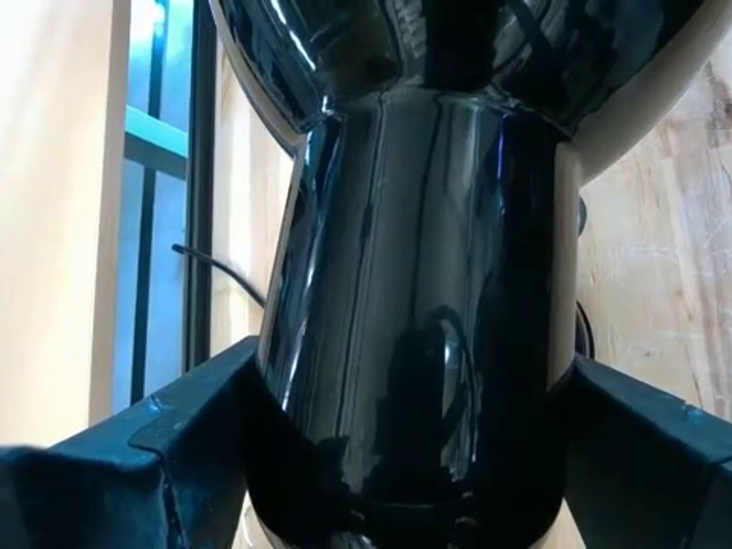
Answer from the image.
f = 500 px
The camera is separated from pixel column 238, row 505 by 3.6 inches.
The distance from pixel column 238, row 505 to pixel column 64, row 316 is 20.6 inches.
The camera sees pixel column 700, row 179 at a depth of 12.2 inches.
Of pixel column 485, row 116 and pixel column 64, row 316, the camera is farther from pixel column 64, row 316.
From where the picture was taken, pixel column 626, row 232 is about 12.9 inches away.
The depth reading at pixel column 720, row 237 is 11.9 inches.
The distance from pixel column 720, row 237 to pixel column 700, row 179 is 1.5 inches.
